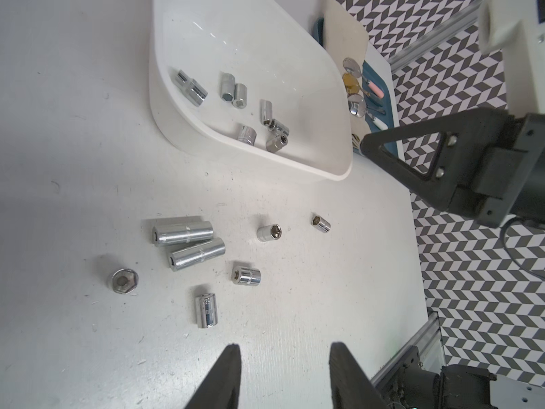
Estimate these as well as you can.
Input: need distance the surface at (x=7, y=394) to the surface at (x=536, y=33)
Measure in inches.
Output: 14.5 inches
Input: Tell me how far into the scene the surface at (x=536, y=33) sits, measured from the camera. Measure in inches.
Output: 5.6 inches
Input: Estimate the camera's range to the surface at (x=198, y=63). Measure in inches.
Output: 10.3 inches
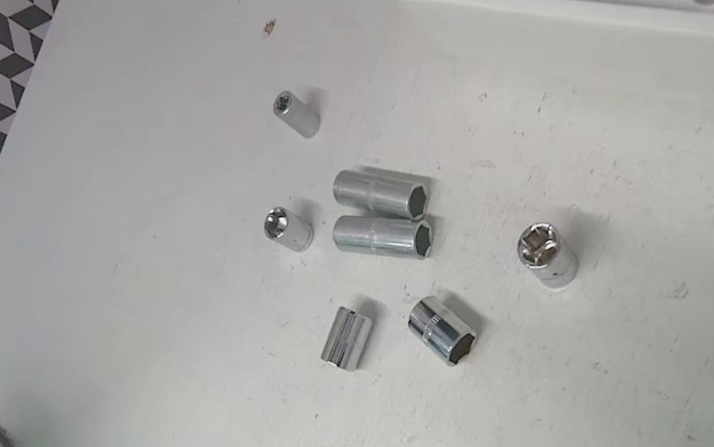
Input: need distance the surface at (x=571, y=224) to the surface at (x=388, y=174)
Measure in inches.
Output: 3.5 inches
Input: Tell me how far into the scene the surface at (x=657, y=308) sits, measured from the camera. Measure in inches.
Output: 7.5 inches
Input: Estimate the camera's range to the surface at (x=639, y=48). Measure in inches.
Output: 6.8 inches
